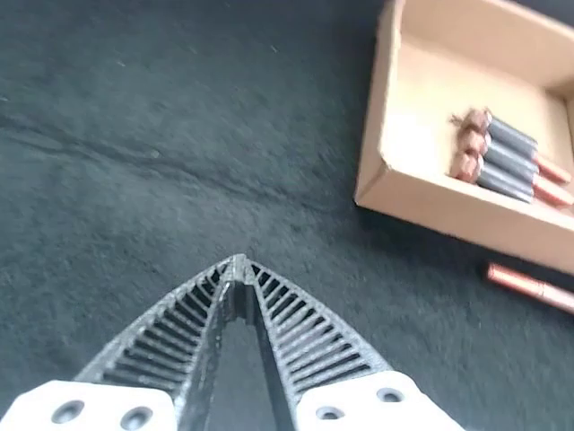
<question>Is the surface at column 560, row 193 more in the foreground than the surface at column 381, row 303? Return a boolean.</question>
<answer>false</answer>
<question>Is the surface at column 209, row 115 more in the foreground than the surface at column 34, row 201? Return a boolean.</question>
<answer>false</answer>
<question>Taking depth into account, what's the distance between the surface at column 143, row 147 and the surface at column 30, row 88?</question>
<answer>61 mm</answer>
<question>Guess how far the surface at column 30, row 88 is from the lens.</question>
<answer>196 mm</answer>
<question>From where this photo was taken, how far away is the surface at column 269, row 115?</question>
<answer>227 mm</answer>
<question>distance the surface at column 381, row 303 and the surface at column 209, row 115</question>
<answer>129 mm</answer>
<question>The surface at column 143, row 147 — depth?</question>
<answer>198 mm</answer>
